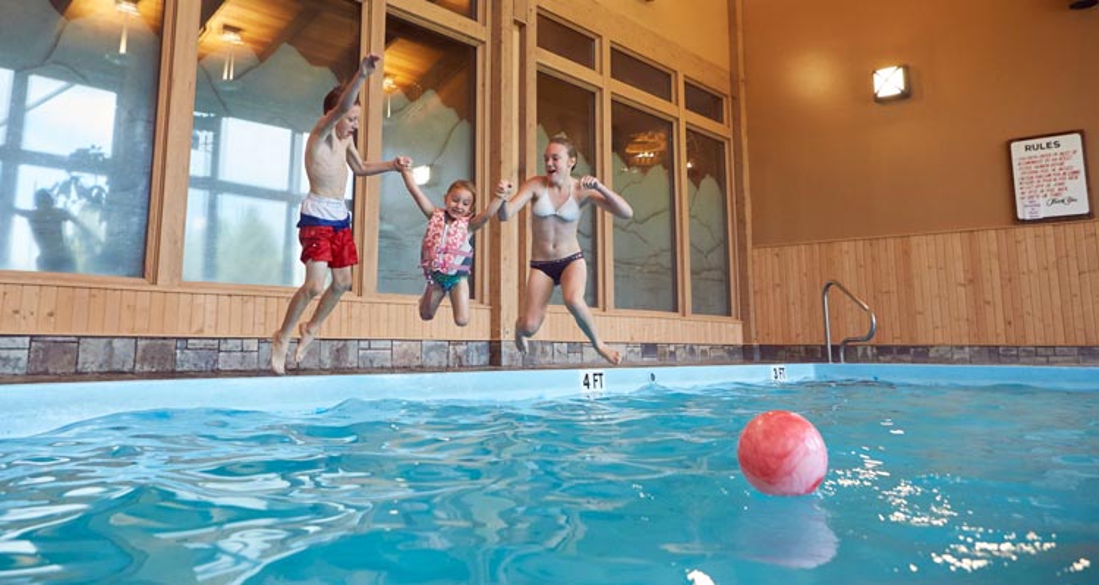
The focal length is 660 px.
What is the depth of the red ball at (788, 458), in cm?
146.7
